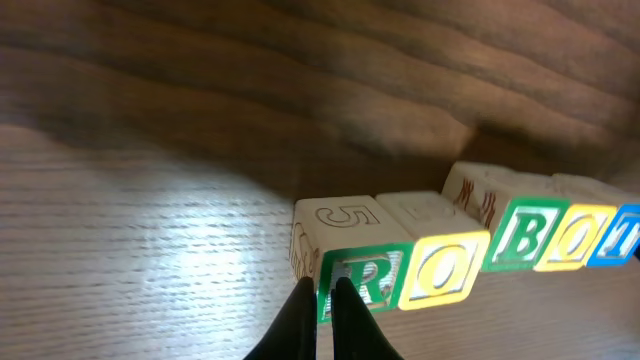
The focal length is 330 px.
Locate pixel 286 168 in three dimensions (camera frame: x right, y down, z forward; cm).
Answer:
(-1.2, -0.4, 10.8)

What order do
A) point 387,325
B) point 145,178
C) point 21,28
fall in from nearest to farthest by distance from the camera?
point 21,28 → point 145,178 → point 387,325

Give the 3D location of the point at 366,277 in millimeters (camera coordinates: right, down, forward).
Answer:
(13, 29, 98)

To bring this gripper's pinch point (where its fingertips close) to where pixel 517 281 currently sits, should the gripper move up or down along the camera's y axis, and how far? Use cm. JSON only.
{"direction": "down", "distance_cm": 2.3}

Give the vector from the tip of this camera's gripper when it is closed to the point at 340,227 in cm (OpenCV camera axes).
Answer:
(0.7, -1.9, 0.5)

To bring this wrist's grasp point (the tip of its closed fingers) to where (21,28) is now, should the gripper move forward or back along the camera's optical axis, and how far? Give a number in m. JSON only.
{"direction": "back", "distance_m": 0.022}

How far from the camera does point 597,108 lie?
14.3 cm

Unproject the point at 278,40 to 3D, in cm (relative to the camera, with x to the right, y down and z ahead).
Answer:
(-1.2, -3.9, 9.1)

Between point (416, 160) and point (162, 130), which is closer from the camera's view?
point (162, 130)

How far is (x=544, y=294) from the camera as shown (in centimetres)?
19.8

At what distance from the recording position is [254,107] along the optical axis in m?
0.097

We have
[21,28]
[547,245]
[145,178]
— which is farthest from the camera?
[547,245]

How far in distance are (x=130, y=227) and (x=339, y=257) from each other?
2.57 inches

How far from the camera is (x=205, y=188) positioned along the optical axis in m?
0.102

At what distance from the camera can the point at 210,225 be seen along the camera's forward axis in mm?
108

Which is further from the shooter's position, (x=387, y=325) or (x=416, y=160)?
(x=387, y=325)

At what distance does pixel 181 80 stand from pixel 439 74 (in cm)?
8.3

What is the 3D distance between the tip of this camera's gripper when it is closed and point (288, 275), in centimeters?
3.5

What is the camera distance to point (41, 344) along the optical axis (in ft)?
0.351

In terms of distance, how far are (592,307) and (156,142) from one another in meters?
0.290

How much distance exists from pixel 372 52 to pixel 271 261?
0.081 metres

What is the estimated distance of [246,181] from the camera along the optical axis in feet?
0.346

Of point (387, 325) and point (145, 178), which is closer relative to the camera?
point (145, 178)

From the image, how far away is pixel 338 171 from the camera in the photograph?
0.377 feet

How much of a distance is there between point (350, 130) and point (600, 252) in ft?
0.394

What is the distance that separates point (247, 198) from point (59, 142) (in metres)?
0.053

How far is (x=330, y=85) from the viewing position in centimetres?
10.1
